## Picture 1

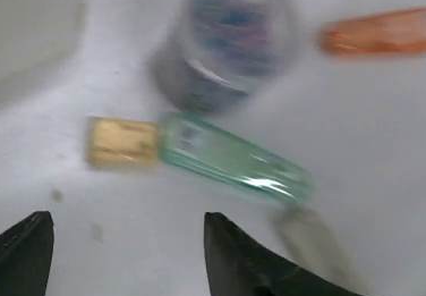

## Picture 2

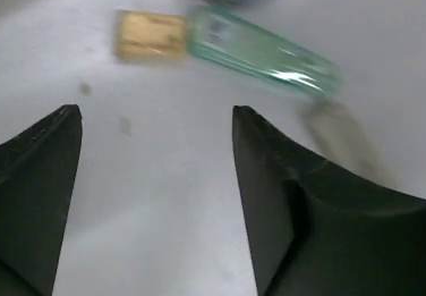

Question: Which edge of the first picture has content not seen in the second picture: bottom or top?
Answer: top

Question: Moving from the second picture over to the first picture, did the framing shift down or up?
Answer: up

